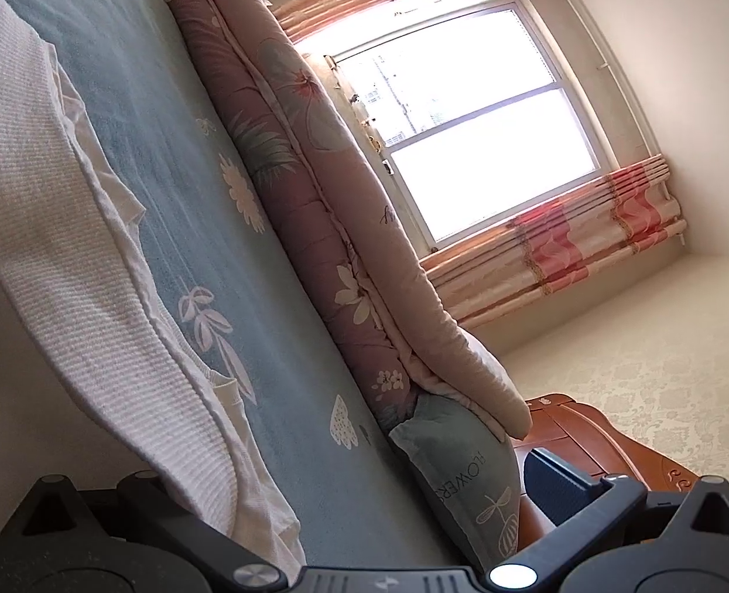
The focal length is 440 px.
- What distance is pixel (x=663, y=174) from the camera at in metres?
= 2.28
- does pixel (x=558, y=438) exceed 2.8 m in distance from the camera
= No.
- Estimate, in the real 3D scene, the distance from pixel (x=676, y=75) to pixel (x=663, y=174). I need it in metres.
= 0.72
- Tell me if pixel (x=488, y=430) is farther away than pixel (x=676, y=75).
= No.
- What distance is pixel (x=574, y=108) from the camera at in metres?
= 2.44
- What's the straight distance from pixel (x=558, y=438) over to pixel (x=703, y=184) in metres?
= 1.99
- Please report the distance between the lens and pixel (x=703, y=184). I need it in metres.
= 2.01
